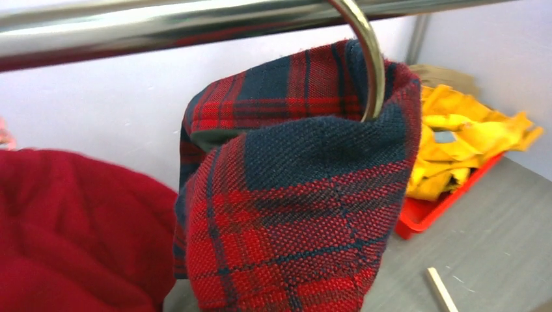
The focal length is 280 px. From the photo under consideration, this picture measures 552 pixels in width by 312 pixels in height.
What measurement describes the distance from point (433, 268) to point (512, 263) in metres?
0.139

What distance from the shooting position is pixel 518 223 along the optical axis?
1.728ft

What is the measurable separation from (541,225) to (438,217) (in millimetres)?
183

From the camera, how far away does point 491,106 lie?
63.9 centimetres

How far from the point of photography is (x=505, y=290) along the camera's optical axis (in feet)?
1.572

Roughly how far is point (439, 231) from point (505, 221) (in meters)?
0.128

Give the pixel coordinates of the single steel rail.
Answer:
[162,26]

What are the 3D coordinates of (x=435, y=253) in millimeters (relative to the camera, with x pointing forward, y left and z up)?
(515, -296, -178)

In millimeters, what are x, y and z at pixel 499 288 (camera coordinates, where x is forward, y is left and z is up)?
(482, -388, -226)

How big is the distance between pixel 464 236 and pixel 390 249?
0.462 ft

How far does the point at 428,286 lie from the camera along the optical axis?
0.492 metres

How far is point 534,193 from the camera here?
550mm

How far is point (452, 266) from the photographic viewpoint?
19.82 inches

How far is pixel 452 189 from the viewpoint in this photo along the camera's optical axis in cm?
54.8

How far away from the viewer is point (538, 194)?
549 mm
